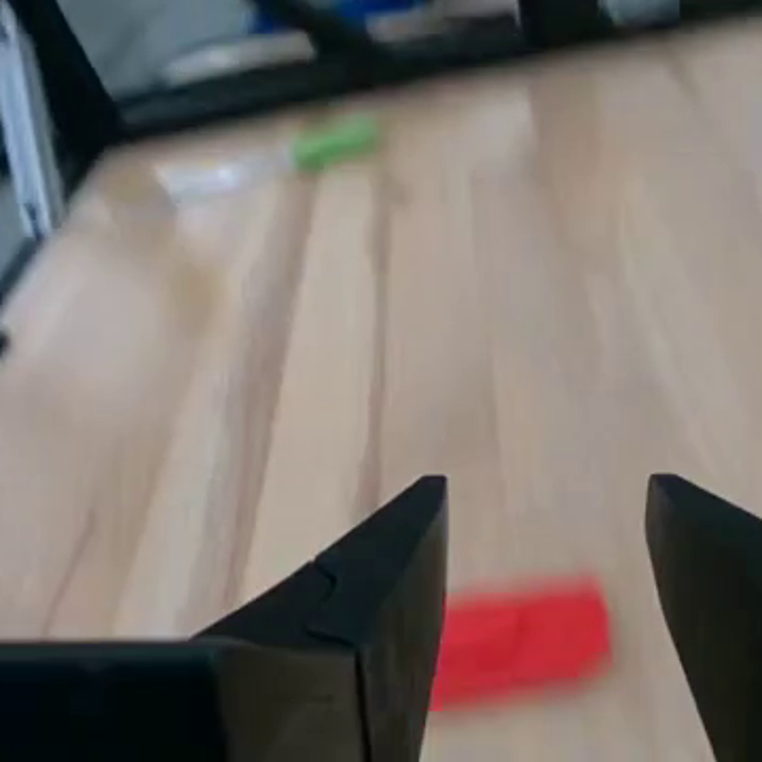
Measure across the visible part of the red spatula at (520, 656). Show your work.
True size ~ 3.2 cm
Edges: (509, 588), (527, 696)
Size in pixels = sqrt((527 - 509)**2 + (696 - 588)**2) = 109 px
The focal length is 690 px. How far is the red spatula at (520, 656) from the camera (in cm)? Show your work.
Depth = focal length * true size / size in pixels = 690 * 3.2 / 109 = 20.3 cm
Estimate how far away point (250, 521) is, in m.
0.255
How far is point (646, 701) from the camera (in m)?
0.188
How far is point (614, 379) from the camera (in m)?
0.272
